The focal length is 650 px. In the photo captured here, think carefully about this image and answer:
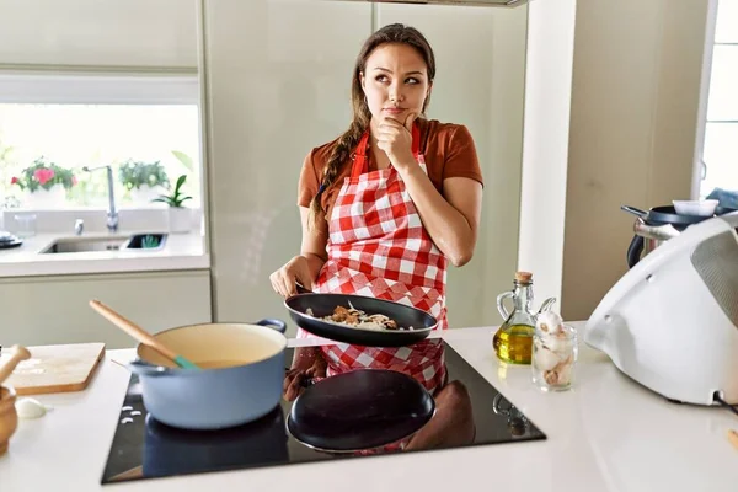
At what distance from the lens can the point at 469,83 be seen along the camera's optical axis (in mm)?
2104

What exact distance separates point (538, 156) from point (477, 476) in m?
1.44

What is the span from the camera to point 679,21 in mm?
1675

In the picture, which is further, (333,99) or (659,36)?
(333,99)

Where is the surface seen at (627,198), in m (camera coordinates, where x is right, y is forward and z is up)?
(0.69, 1.74, 0.13)

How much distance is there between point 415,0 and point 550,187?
29.5 inches

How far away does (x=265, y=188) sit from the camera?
2018 millimetres

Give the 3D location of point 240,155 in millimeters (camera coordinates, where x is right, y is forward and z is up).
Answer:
(-394, 1992, 277)

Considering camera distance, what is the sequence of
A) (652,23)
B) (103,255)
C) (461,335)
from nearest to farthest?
1. (461,335)
2. (652,23)
3. (103,255)

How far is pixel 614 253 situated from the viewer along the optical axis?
68.9 inches

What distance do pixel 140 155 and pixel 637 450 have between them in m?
2.30

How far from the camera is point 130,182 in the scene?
257cm

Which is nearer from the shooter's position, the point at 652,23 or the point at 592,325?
the point at 592,325

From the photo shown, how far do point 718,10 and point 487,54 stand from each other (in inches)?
27.7

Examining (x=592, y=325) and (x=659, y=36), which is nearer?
(x=592, y=325)

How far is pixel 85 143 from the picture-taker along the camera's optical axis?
2.54 metres

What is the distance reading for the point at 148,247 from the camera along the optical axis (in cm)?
225

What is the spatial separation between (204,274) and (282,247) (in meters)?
0.25

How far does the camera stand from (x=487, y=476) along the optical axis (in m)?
0.65

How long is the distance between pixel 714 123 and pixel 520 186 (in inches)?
25.0

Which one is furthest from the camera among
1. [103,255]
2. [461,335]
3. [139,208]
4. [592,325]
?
[139,208]

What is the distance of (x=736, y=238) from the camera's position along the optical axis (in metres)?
0.81

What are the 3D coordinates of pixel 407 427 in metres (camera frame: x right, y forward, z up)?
(0.04, 0.75, -0.21)
